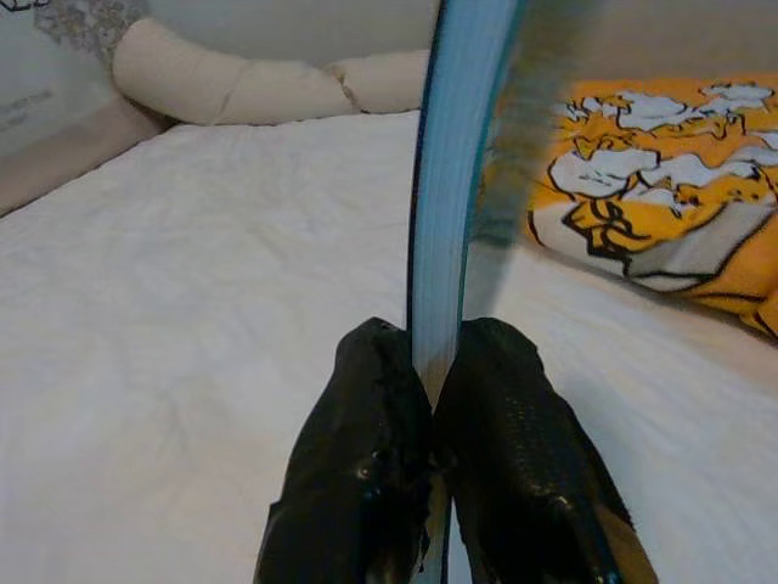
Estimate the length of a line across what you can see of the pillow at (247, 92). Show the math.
True span ≈ 44.7 cm
Opposite edges: (116, 55), (328, 116)
Span in pixels = √((328 − 116)² + (116 − 55)²) = 221 px
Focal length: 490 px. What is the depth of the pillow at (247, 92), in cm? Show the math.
Depth = focal length × true span ÷ span in pixels = 490 × 44.7 ÷ 221 = 99.1 cm
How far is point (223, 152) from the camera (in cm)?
88.8
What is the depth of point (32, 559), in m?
0.276
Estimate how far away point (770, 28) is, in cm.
98.1
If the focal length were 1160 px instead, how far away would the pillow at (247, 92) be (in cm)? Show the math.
Depth = focal length × true span ÷ span in pixels = 1160 × 44.7 ÷ 221 = 234.6 cm
